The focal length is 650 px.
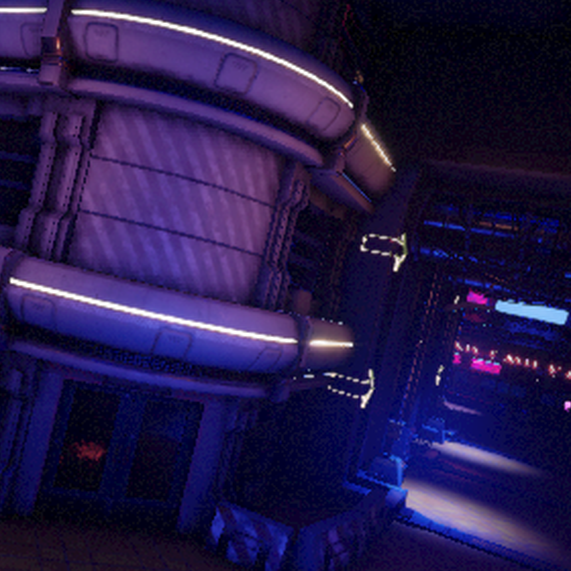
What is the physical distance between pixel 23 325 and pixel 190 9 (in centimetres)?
607

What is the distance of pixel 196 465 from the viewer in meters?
12.8

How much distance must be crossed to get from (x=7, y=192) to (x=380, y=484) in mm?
13187

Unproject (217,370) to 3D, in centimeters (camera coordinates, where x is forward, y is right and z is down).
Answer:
(1182, -130, 153)

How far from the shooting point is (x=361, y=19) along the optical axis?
16.1 meters

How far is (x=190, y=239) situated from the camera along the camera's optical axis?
11724 mm

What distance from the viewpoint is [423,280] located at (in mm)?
26157

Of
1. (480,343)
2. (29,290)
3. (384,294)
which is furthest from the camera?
(480,343)

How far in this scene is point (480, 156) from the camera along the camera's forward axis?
55.6ft

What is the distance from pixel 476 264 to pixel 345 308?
4712 millimetres

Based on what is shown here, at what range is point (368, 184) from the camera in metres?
16.7

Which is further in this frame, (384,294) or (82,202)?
(384,294)

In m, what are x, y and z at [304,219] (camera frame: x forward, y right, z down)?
(15.73, 0.35, -1.58)

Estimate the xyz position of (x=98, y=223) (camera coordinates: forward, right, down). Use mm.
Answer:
(11362, -3396, -1126)

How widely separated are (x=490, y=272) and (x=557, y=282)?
2005 mm

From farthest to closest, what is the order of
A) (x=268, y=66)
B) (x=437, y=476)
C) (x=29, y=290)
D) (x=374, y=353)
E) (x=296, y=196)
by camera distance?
(x=437, y=476)
(x=374, y=353)
(x=296, y=196)
(x=268, y=66)
(x=29, y=290)

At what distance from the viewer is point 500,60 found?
1730 centimetres

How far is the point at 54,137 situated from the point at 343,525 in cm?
943

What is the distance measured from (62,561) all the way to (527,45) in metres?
15.7

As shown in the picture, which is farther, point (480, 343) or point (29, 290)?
point (480, 343)

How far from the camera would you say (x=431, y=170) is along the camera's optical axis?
736 inches

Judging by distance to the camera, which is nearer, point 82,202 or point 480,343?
point 82,202

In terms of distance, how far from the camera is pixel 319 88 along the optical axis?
1189 centimetres
